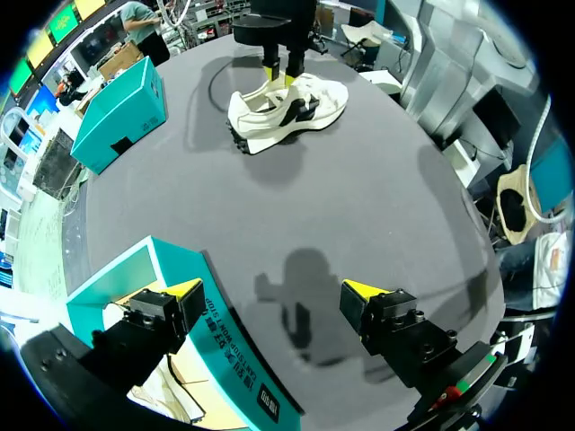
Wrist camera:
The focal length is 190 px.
- The point at (247, 348): less than 35 centimetres from camera? Return a boolean.
- True
- Would you say the point at (374, 144) lies more than 20 centimetres from where the camera is? Return a boolean.
- True
- What's the length of the vector from the point at (330, 187) to the point at (192, 171) (cm)?
- Looks like 27.6 centimetres.
- depth from camera for the point at (405, 191)
Give it in cm.
- 32.6 centimetres.
